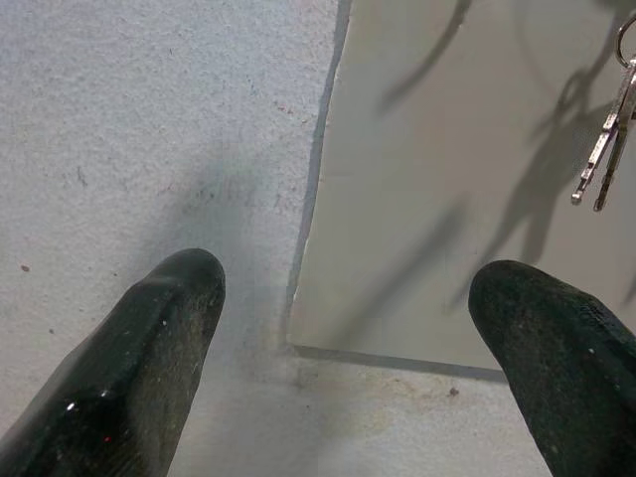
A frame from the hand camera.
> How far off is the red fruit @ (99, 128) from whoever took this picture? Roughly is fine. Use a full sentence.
I don't see a red fruit.
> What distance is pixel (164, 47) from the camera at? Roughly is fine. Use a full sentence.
Pixel (164, 47) lies at roughly 156mm from the camera.
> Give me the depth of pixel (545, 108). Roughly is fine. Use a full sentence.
The depth at pixel (545, 108) is 163mm.
